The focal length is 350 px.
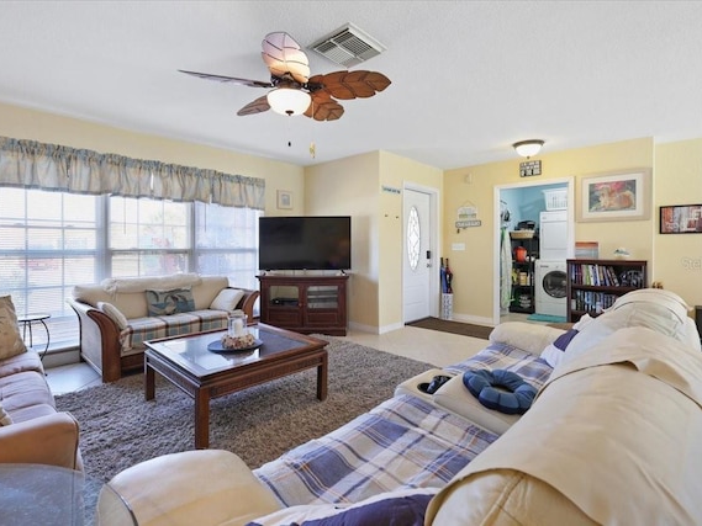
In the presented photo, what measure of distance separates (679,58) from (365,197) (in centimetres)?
317

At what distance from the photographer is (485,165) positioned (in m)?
5.17

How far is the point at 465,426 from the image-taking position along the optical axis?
137 cm

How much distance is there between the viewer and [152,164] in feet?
12.9

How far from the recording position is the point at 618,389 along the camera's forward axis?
23.2 inches

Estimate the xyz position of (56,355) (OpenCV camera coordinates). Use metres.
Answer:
(-2.86, 0.90, 3.35)

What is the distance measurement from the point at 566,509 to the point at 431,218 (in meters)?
5.44

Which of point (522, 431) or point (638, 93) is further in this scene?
point (638, 93)

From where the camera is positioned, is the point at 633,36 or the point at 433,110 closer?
the point at 633,36

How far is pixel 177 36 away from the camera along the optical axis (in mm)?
2131

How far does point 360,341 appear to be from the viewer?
427cm

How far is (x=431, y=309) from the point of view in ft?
18.6

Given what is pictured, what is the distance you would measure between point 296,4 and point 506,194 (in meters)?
5.72

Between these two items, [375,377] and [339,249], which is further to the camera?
[339,249]

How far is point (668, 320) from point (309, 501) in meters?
1.57

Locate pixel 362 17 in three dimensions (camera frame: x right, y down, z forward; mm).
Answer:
(62, -1380, 1946)

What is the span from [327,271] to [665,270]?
163 inches

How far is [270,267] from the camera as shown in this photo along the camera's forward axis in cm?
478

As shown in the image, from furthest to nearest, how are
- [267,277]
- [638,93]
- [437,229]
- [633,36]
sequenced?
[437,229]
[267,277]
[638,93]
[633,36]

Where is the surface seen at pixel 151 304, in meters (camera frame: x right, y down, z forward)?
(-2.11, 0.44, 3.65)

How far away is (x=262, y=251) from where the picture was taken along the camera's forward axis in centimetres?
480

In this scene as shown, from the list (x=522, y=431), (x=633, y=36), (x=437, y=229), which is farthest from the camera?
(x=437, y=229)

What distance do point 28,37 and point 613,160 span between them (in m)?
5.52
